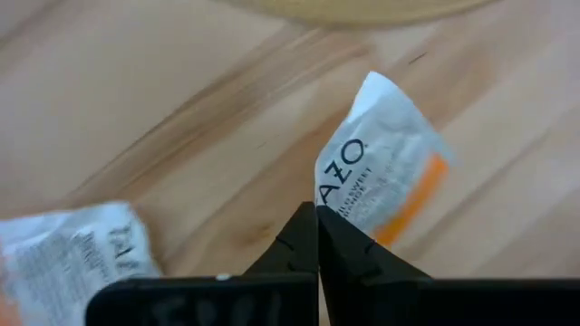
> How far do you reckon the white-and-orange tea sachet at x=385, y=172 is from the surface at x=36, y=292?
Looks like 166 mm.
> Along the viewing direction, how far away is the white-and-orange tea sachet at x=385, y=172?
140 mm, roughly.
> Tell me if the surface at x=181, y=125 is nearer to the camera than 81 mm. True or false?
false
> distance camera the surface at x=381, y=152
The surface at x=381, y=152 sits about 137 mm away.
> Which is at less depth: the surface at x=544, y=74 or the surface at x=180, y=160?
Going with the surface at x=180, y=160.
